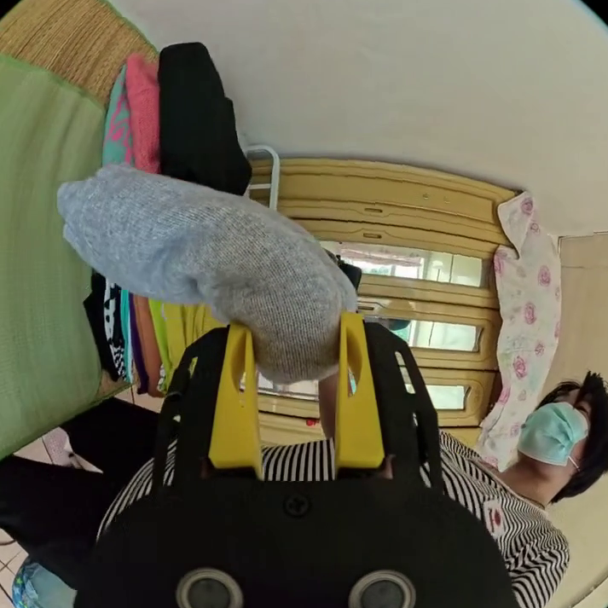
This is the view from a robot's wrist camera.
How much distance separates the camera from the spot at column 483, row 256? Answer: 43.4 in.
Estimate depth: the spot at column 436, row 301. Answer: 46.2 in.
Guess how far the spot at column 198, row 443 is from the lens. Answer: 2.4 in.
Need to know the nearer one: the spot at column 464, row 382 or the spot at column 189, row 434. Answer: The spot at column 189, row 434.
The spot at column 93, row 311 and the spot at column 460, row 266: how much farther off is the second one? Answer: 28.7 in.
